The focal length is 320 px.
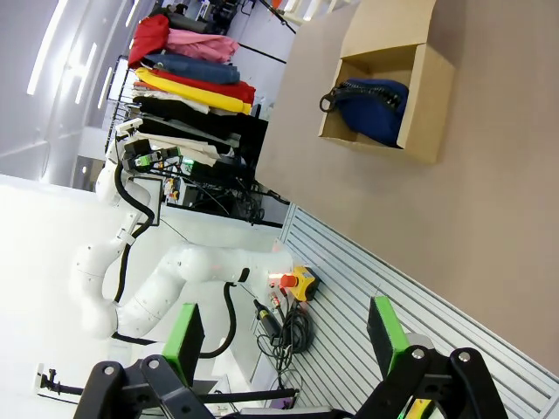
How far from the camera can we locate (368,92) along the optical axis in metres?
0.476

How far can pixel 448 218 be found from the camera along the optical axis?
0.439m

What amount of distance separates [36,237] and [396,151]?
1.799m

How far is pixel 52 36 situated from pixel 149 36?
1.863 m

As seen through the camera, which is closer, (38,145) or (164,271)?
(164,271)

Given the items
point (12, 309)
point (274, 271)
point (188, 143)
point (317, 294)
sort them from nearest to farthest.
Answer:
point (317, 294) < point (274, 271) < point (12, 309) < point (188, 143)

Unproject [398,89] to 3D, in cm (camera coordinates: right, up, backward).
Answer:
(18.5, 19.8, -44.3)

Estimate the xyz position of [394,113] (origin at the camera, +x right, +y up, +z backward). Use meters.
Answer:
(0.176, 0.159, -0.447)

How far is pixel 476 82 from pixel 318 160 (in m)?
0.445

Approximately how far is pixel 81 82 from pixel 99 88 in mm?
1387

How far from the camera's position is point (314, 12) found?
7.725 feet

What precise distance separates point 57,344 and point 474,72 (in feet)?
6.712

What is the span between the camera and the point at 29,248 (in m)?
1.354

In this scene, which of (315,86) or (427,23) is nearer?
(427,23)

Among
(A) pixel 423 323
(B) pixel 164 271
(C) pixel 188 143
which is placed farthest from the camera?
(C) pixel 188 143

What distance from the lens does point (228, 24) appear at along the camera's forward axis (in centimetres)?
629.6

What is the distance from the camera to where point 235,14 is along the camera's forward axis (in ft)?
19.925

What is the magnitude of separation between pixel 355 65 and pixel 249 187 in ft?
8.568

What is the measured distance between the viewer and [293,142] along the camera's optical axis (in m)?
0.913

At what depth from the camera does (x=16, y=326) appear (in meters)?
1.209

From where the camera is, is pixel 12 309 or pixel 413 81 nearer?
pixel 413 81

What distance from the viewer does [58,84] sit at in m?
3.057

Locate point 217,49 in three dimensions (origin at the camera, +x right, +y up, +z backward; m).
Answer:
(-0.417, 1.112, -1.880)
